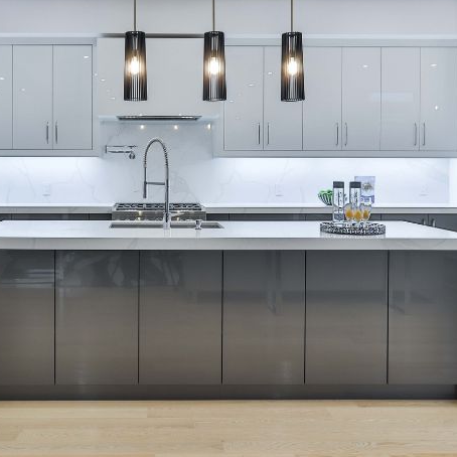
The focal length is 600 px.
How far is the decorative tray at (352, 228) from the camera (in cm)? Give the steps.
Edges: (319, 228), (385, 228)
True span ≈ 33.6 cm
Span in the image = 385 − 319 = 66 px
Depth = focal length × true span / span in the image = 600 × 33.6 / 66 = 305.5 cm
